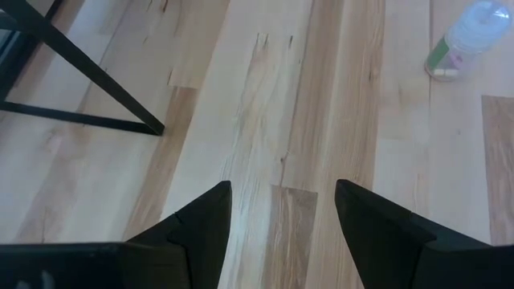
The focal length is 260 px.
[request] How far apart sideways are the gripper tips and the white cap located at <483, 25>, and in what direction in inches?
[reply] 6.2 right
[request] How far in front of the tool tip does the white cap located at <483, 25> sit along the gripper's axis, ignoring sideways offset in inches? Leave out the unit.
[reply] 4.6
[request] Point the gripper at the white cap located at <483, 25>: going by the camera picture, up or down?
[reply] up
